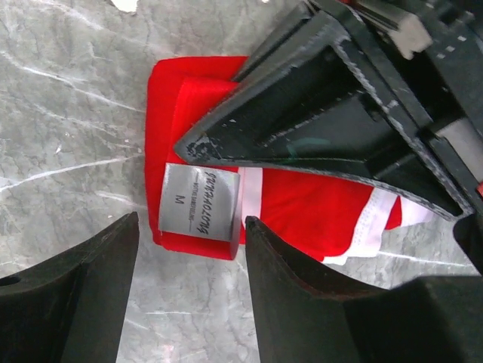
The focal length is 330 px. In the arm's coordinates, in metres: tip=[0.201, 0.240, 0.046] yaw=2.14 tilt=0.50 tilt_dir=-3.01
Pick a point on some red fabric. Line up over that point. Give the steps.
Red fabric: pixel (312, 206)
Going straight down, the gripper lands at: (189, 221)
Error right in the picture: about 0.073 m
Error up in the picture: about -0.009 m (measured in the arm's xy plane; from this camera angle, the point appears above the landing spot)
Picture right, in the arm's axes = (cos(yaw), sin(yaw)) = (cos(2.14), sin(2.14)) = (-0.539, 0.842)
Picture up, in the arm's axes = (-sin(yaw), cos(yaw)) = (-0.842, -0.539)
Move = error right * picture right + error up * picture up = 0.073 * (-0.539, 0.842) + (-0.009) * (-0.842, -0.539) = (-0.032, 0.066) m
Goal = tip + move = (0.201, 0.240) + (-0.032, 0.066) = (0.169, 0.306) m
Length of the move = sqrt((-0.032)^2 + 0.066^2) = 0.073 m
Lined up before the move (within 0.02 m)? 0.073 >= 0.02, so no
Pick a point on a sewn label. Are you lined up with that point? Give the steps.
Sewn label: pixel (199, 194)
Going straight down, the gripper lands at: (189, 221)
Error right in the picture: about 0.006 m
Error up in the picture: about 0.011 m
Picture right, in the arm's axes = (cos(yaw), sin(yaw)) = (cos(2.14), sin(2.14)) = (-0.539, 0.842)
Picture up, in the arm's axes = (-sin(yaw), cos(yaw)) = (-0.842, -0.539)
Move = error right * picture right + error up * picture up = 0.006 * (-0.539, 0.842) + 0.011 * (-0.842, -0.539) = (-0.012, -0.001) m
Goal = tip + move = (0.201, 0.240) + (-0.012, -0.001) = (0.189, 0.239) m
Length of the move = sqrt((-0.012)^2 + (-0.001)^2) = 0.012 m
Lined up (within 0.02 m)? 0.012 < 0.02, so yes
